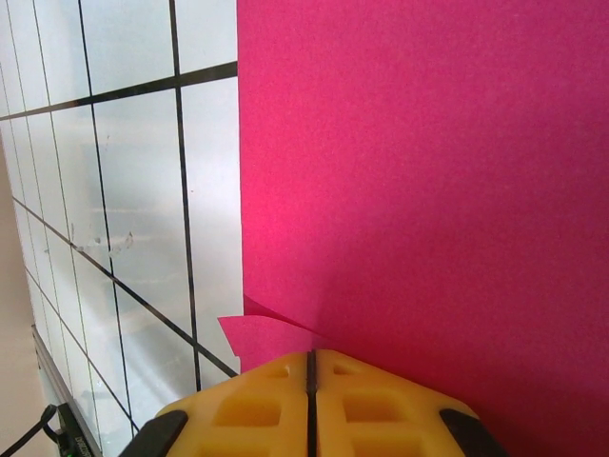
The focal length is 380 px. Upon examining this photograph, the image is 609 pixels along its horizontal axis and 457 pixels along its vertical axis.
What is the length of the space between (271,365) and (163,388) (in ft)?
0.449

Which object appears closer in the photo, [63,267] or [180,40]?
[180,40]

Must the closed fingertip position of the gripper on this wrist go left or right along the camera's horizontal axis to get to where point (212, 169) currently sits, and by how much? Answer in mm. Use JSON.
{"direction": "left", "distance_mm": 31}

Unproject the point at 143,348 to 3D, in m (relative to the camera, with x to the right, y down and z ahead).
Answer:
(-0.087, 0.063, 0.203)

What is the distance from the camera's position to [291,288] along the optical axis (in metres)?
0.099

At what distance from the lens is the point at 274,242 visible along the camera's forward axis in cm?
10.0

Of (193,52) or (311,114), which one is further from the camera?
(193,52)

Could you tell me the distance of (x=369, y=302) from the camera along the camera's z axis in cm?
8.1

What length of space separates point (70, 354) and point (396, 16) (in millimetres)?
433

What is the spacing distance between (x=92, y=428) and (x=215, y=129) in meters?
0.372

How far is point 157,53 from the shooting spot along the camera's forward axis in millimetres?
135

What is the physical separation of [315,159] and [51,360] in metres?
0.557

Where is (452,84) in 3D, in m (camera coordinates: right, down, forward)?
(0.024, -0.024, 0.060)

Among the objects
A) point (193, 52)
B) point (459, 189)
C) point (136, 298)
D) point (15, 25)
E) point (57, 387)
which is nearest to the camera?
point (459, 189)

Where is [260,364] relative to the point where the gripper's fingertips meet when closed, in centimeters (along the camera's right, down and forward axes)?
(-1.6, 0.6, 2.3)

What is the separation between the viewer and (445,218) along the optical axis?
0.065 meters

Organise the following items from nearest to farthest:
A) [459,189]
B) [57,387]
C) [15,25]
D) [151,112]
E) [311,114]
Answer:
1. [459,189]
2. [311,114]
3. [151,112]
4. [15,25]
5. [57,387]

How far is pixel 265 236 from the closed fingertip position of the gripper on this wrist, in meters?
0.037

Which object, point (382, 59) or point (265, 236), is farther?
point (265, 236)

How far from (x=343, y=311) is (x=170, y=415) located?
42 millimetres

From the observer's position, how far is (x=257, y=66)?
9.3 cm

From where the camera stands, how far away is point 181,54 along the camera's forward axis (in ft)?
0.402

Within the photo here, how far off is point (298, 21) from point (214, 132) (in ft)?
0.153

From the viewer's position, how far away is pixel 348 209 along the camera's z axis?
0.264 ft

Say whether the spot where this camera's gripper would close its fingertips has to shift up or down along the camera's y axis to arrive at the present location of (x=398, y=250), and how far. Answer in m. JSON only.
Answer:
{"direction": "up", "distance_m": 0.031}

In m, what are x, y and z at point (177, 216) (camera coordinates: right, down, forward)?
(-0.049, -0.006, 0.144)

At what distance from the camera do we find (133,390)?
23.1cm
